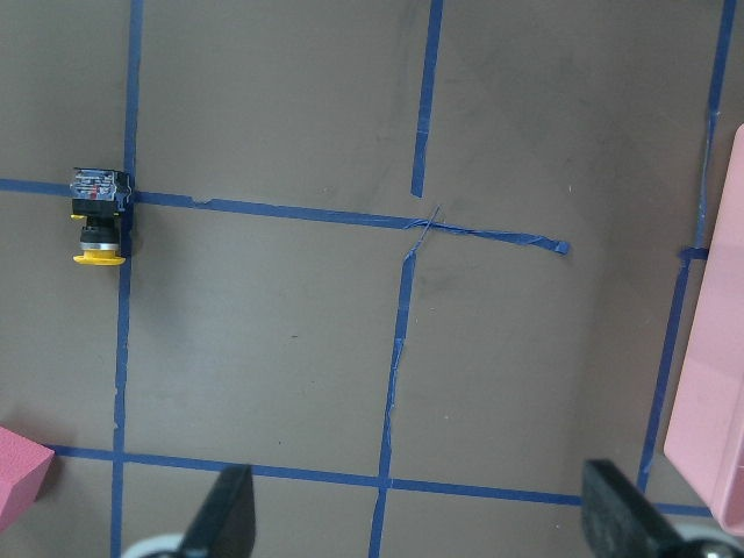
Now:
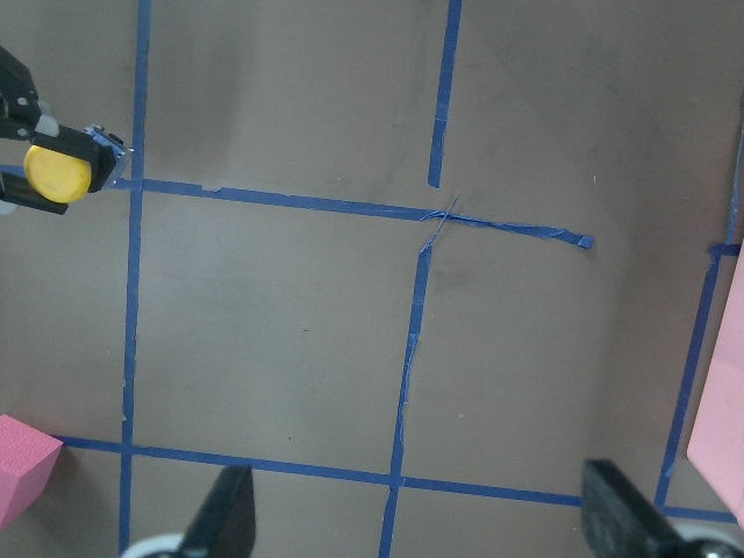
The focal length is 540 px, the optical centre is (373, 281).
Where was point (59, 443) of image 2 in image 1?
[51, 452]
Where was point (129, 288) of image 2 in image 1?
[121, 298]
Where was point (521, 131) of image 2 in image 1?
[499, 143]
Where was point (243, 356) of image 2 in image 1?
[233, 363]
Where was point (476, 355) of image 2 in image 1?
[459, 358]
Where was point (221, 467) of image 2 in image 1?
[214, 471]
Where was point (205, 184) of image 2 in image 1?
[195, 195]
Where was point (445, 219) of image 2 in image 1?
[428, 227]
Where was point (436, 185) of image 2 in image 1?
[419, 194]
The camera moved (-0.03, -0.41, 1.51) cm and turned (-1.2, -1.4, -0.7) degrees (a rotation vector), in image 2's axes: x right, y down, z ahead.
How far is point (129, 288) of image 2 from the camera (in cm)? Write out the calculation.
Same point in image 1: (121, 298)
Lens distortion: small
Without the rotation = (121, 298) rotated by (1.2, 1.4, 0.7) degrees = (137, 284)
Parallax in x = 137 − 129 = 8 px, too small to triangulate
Depth by eye ≈ 45.7 cm
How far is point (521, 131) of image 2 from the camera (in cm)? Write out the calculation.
Same point in image 1: (499, 143)
Lens distortion: small
Without the rotation = (499, 143) rotated by (1.2, 1.4, 0.7) degrees = (516, 132)
Parallax in x = 516 − 521 = -5 px, too small to triangulate
Depth by eye ≈ 42.5 cm
